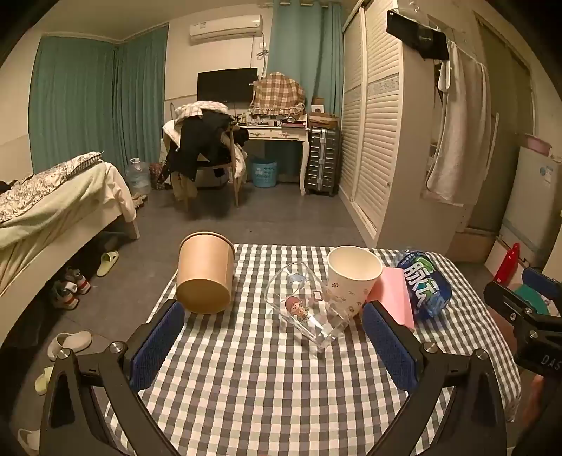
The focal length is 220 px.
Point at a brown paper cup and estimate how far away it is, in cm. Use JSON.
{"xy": [206, 272], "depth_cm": 24.2}
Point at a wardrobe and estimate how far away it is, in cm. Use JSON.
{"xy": [379, 122], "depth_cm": 117.2}
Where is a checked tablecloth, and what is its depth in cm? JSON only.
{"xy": [263, 386], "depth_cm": 18.7}
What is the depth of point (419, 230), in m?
1.069
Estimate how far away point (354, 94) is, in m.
1.577
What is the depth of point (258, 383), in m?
0.189
